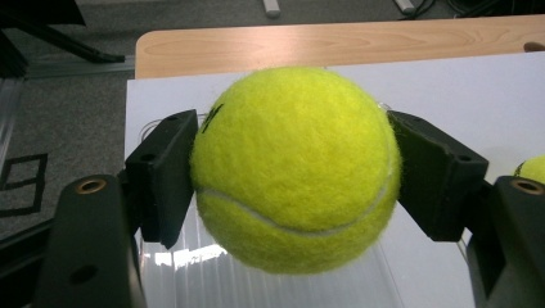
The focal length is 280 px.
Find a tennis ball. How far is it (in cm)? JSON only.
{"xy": [296, 161], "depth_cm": 7.5}
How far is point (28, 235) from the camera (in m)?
0.066
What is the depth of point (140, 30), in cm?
128.2
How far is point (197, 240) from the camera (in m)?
0.194
